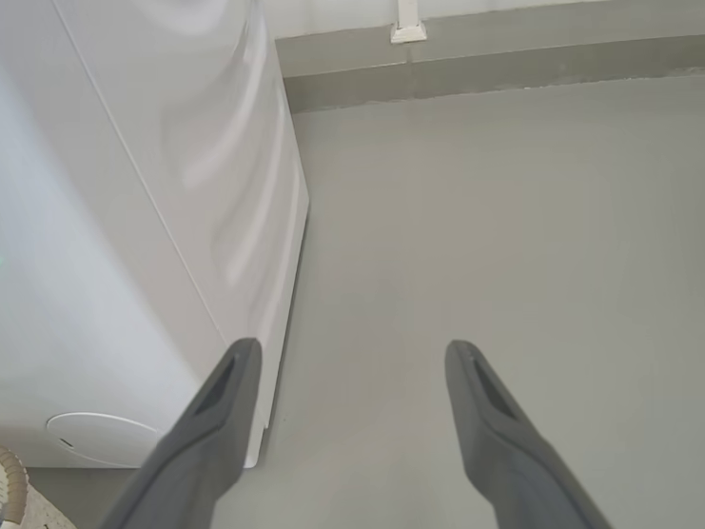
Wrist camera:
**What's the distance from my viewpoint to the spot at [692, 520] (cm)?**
35.8 cm.

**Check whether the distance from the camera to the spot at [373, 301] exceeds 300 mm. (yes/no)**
Yes.

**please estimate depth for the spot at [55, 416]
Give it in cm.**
35.5 cm.

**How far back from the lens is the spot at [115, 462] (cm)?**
41.4 cm.

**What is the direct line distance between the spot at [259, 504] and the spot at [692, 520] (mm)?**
369 mm.

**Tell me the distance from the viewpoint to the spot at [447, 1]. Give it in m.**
1.118 m.

